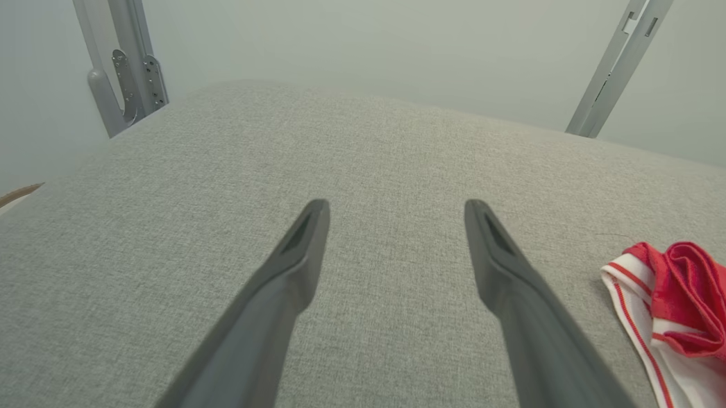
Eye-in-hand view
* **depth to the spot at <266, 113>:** 375 mm
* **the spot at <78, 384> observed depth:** 166 mm
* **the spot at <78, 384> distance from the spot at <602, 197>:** 395 mm
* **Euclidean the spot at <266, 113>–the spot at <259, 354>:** 345 mm
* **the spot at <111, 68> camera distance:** 818 mm
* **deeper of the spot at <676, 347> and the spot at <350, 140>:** the spot at <350, 140>
